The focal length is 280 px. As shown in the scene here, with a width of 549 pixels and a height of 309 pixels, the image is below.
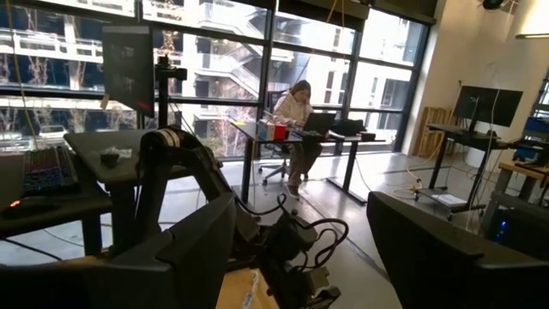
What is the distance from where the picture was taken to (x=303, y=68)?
13.572ft

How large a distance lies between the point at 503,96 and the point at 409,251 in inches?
141.64

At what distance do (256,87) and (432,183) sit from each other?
2.693 metres

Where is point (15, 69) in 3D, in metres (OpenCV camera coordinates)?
(-2.652, -0.837, 2.757)

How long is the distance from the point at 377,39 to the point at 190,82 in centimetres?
311.7

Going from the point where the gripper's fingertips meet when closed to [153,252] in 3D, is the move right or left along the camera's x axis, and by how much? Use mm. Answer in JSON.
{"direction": "left", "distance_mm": 39}

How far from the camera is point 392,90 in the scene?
508.3cm

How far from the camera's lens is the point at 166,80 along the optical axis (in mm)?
1390

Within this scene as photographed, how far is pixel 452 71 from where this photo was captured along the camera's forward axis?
512.3 centimetres

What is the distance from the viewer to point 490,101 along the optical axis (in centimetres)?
291.3

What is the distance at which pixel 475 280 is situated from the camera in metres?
0.056

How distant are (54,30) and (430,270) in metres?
3.829

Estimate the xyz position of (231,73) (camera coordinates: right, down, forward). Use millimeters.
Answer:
(-660, -1084, 3750)

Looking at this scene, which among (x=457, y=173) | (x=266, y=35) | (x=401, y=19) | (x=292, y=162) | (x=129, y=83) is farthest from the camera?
(x=401, y=19)

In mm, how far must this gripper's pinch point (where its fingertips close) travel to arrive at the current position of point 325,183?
3781

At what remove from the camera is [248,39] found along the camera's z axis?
145.90 inches

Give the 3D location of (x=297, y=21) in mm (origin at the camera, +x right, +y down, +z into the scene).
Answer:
(239, -1849, 3889)

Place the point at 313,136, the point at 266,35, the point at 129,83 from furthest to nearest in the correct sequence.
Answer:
the point at 266,35 > the point at 313,136 > the point at 129,83

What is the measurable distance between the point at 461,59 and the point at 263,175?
4352 millimetres

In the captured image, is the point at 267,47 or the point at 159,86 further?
the point at 267,47

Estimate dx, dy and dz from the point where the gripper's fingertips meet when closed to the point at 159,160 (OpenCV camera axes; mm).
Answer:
(-241, -7, 422)

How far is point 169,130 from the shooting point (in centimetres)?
55.2

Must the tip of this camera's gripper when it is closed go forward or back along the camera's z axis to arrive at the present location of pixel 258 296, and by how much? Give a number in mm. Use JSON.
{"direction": "forward", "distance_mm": 592}

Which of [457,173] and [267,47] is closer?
[267,47]

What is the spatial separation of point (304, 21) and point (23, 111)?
11.551ft

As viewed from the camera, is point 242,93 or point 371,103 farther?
point 371,103

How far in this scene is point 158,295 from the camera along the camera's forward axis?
51 mm
